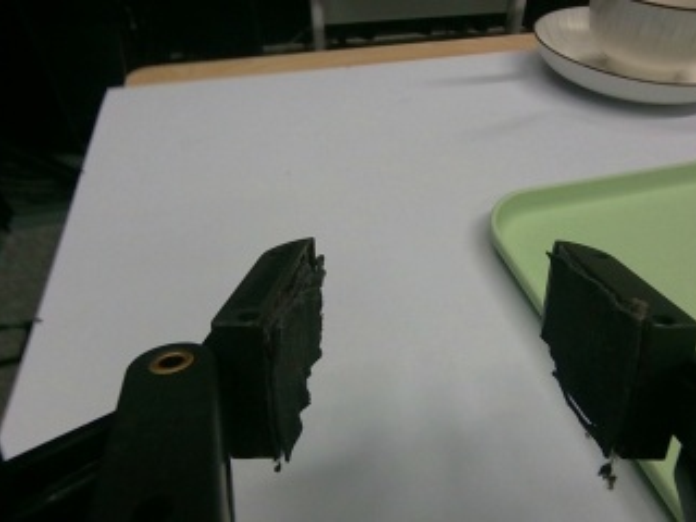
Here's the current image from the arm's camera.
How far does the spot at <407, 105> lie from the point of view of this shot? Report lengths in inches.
14.4 inches
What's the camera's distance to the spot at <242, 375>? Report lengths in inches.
3.0 inches
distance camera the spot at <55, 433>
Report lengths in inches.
7.1 inches
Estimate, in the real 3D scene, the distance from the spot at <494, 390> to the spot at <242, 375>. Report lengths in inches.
5.4 inches
